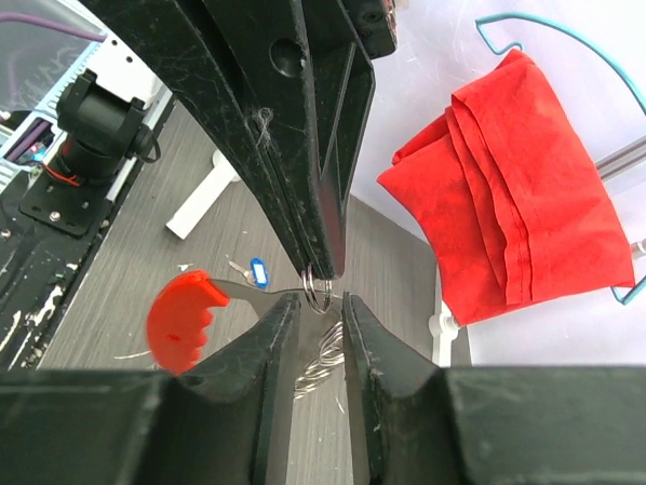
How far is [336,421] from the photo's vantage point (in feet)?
1.92

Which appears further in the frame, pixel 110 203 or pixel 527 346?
pixel 527 346

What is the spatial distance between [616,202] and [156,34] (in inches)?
35.66

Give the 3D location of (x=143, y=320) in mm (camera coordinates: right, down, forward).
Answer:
(-208, 90, 488)

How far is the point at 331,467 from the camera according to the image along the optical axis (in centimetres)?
54.8

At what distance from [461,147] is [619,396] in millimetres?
616

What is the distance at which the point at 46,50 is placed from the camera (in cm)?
57.5

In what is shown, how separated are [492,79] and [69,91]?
49.2 cm

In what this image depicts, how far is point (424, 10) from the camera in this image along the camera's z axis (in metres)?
0.64

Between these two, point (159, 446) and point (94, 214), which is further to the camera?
point (94, 214)

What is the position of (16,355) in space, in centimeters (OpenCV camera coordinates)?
(-29.1, 10.8, 39.8)

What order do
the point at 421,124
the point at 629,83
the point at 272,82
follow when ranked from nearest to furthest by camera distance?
the point at 272,82
the point at 629,83
the point at 421,124

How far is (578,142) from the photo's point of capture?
20.65 inches

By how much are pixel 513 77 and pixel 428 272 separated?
46.0 cm

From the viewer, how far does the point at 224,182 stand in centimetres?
64.1

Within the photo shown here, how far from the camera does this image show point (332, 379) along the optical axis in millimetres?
615

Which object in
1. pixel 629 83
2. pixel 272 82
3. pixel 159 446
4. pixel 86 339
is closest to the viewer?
pixel 159 446

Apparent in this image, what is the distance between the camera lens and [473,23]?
64.7 centimetres

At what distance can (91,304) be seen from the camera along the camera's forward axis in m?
0.46

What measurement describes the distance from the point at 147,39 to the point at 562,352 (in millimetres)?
828

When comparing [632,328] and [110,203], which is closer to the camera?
[110,203]

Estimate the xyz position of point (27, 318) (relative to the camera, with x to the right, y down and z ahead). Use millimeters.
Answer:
(-294, 75, 417)

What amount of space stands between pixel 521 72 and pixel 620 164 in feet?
1.32
